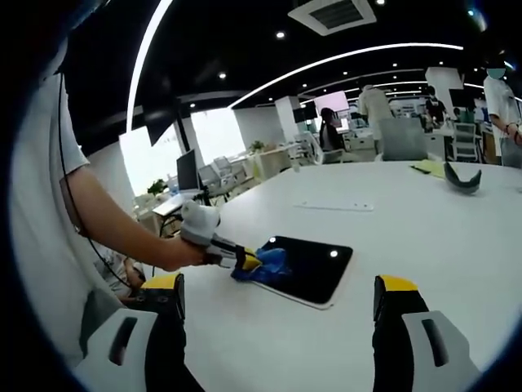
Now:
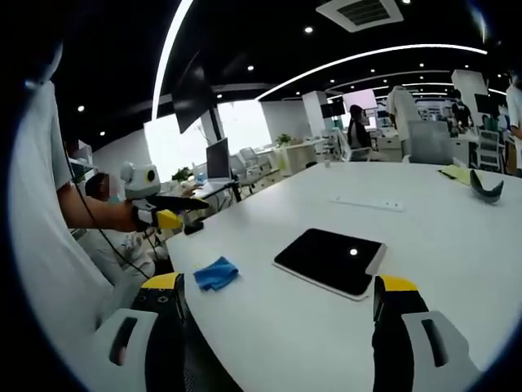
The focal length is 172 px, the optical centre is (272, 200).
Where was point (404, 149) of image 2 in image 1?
[377, 149]
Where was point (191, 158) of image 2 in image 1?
[166, 170]
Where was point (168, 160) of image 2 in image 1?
[143, 173]
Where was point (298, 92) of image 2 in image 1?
[270, 98]
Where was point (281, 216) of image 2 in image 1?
[248, 224]
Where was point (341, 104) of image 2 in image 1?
[313, 107]
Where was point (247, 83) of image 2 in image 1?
[219, 91]
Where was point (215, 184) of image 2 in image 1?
[186, 195]
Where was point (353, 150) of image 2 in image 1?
[325, 153]
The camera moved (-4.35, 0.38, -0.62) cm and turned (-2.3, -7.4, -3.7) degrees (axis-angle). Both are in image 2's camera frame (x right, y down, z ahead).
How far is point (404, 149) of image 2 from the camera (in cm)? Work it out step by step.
In image 1: (377, 149)
Lens distortion: too large to triangulate
Depth by eye ≈ 183.8 cm
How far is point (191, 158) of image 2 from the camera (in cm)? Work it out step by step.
In image 1: (166, 170)
Lens distortion: too large to triangulate
Depth by eye ≈ 406.4 cm
